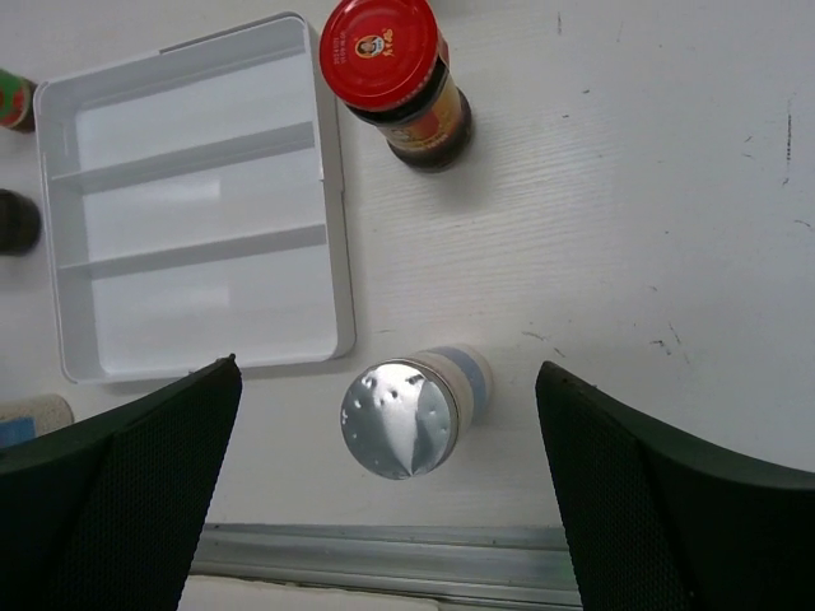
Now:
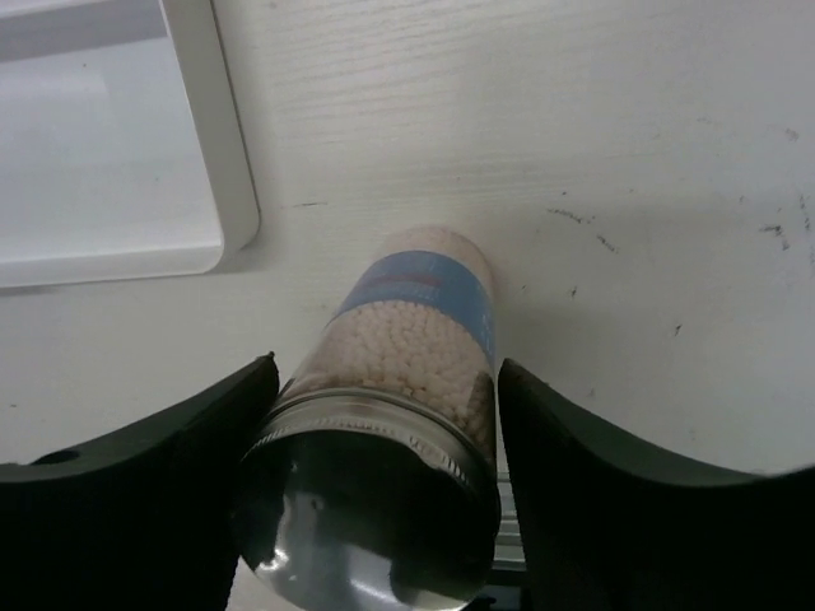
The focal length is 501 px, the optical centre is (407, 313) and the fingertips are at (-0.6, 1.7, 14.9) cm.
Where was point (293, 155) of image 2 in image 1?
[378, 304]
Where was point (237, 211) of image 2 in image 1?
[344, 330]
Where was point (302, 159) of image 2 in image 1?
[383, 306]
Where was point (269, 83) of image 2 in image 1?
[368, 266]
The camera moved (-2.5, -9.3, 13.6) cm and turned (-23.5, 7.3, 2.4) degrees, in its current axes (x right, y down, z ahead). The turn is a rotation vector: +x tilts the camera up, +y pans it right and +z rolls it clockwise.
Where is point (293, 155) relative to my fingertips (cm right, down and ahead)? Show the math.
In image 1: (378, 304)
Lens distortion: small
With the camera's turn undone = (378, 304) rotated by (23.5, -7.3, -2.4) degrees = (301, 85)
Disparity in y = 85 − 155 = -70 px
Pixels from centre = 85 − 313 = -228 px
Depth = (focal length × move down − pixels from centre × move ahead) ÷ disparity = (501 × (-9.3) − (-228) × 13.6) ÷ (-70) = (-4659.3 − (-3100.8)) ÷ (-70) = -1558.5 ÷ (-70) = 22.3 cm
Right of the camera = (x − centre x) × depth ÷ focal length = (293 − 407) × 22.3 ÷ 501 = -5.1 cm
Down from the camera = (y − centre y) × depth ÷ focal length = (155 − 313) × 22.3 ÷ 501 = -7.0 cm
Offset = (right, down, depth) − fingertips = (-5.1, -7.0, 22.3) − (-0.6, 1.7, 14.9) = (-4.5, -8.7, 7.4) cm
Is that point where the fingertips would close? no
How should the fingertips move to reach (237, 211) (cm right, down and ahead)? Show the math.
In image 1: (344, 330)
Lens distortion: small
With the camera's turn undone = (344, 330) rotated by (23.5, -7.3, -2.4) degrees = (266, 117)
Disparity in y = 117 − 211 = -94 px
Pixels from centre = 117 − 313 = -196 px
Depth = (focal length × move down − pixels from centre × move ahead) ÷ disparity = (501 × (-9.3) − (-196) × 13.6) ÷ (-94) = (-4659.3 − (-2665.6)) ÷ (-94) = -1993.7 ÷ (-94) = 21.2 cm
Right of the camera = (x − centre x) × depth ÷ focal length = (237 − 407) × 21.2 ÷ 501 = -7.2 cm
Down from the camera = (y − centre y) × depth ÷ focal length = (211 − 313) × 21.2 ÷ 501 = -4.3 cm
Offset = (right, down, depth) − fingertips = (-7.2, -4.3, 21.2) − (-0.6, 1.7, 14.9) = (-6.6, -6.0, 6.3) cm
Is that point where the fingertips would close? no
